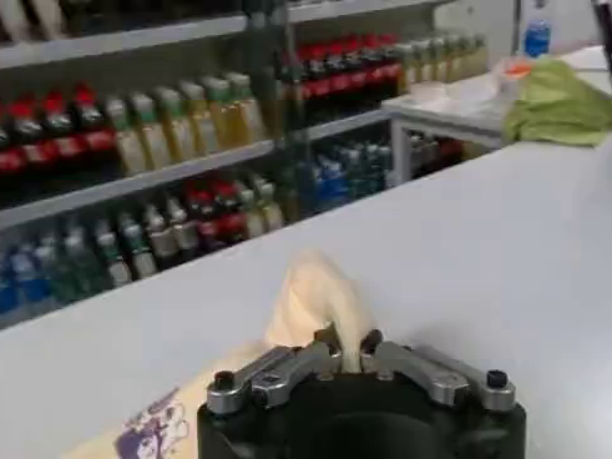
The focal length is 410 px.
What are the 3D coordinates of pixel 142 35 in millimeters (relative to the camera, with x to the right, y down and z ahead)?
(-424, -505, 1091)

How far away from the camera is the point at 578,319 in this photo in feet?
1.100

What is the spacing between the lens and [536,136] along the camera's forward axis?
75.7 centimetres

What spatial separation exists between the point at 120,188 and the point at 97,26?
0.419 metres

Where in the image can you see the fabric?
(155, 413)

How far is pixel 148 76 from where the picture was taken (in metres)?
1.423

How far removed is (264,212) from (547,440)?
1.201 m

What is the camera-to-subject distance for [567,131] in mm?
754

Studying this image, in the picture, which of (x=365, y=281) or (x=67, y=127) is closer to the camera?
(x=365, y=281)

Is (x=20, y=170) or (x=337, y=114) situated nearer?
(x=20, y=170)

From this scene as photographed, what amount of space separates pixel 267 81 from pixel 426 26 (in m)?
0.994

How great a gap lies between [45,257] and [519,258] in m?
1.171

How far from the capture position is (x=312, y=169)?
1317mm

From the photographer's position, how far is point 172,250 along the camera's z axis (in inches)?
50.79

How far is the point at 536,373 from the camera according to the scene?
295mm

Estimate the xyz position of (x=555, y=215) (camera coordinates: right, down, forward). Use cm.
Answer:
(31.0, -1.8, 49.6)

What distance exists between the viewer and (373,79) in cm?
142.2

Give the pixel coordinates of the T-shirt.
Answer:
[320, 298]

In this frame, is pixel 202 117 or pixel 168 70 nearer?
pixel 202 117
